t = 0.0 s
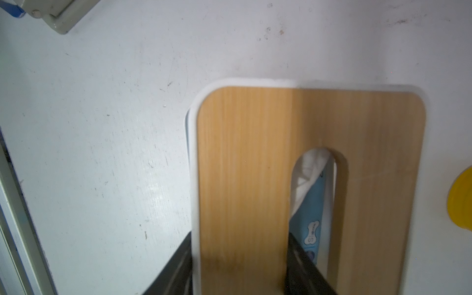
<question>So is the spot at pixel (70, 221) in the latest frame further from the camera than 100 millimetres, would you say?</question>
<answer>Yes.</answer>
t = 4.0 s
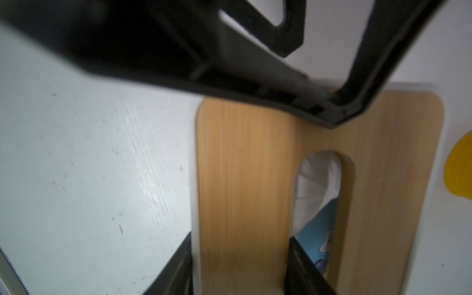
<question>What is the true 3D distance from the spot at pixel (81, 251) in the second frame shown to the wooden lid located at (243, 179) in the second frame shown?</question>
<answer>226 millimetres.</answer>
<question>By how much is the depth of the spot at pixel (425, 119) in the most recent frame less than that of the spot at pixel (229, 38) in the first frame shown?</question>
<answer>94 millimetres.</answer>
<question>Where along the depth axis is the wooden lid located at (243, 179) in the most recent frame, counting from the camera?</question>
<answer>73 millimetres.</answer>
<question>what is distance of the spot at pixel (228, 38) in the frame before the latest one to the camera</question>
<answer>176 millimetres.</answer>
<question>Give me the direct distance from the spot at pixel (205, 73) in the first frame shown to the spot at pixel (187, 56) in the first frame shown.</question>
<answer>24 millimetres.</answer>
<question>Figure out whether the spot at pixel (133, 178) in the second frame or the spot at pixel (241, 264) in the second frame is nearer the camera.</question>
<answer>The spot at pixel (241, 264) in the second frame.</answer>
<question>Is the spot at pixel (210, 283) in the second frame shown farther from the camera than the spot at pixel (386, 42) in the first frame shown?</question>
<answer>No.</answer>
